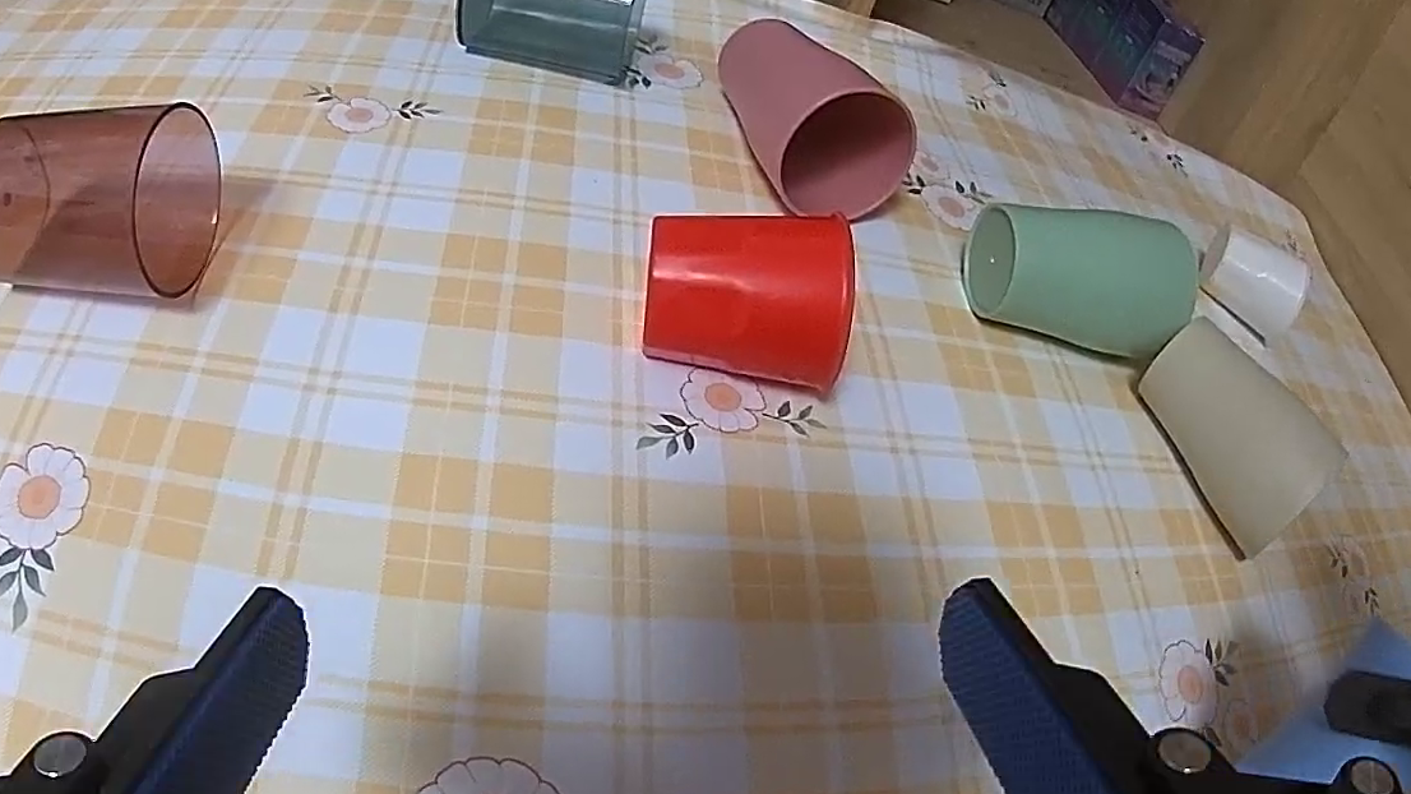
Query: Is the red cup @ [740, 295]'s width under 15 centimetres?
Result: Yes
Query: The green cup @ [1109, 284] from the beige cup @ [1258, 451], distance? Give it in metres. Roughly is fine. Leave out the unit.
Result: 0.11
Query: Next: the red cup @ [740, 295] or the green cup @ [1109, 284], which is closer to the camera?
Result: red cup
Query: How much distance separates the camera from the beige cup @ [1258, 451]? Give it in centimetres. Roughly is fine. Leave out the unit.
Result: 26
